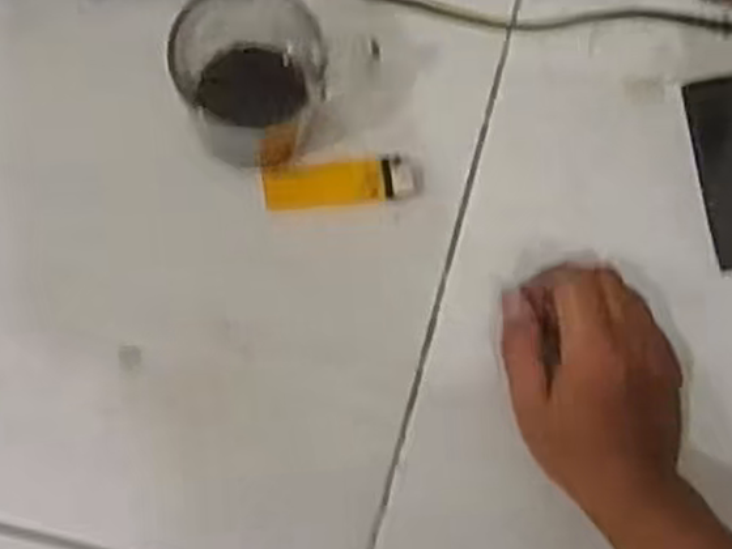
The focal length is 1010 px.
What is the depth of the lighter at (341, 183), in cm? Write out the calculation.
Edge pixels: (262, 190), (421, 174)
True span ≈ 8.7 cm
Apparent span = √((421 - 262)² + (190 - 174)²) = 160 px
Depth = focal length × true span / apparent span = 1010 × 8.7 / 160 = 54.9 cm
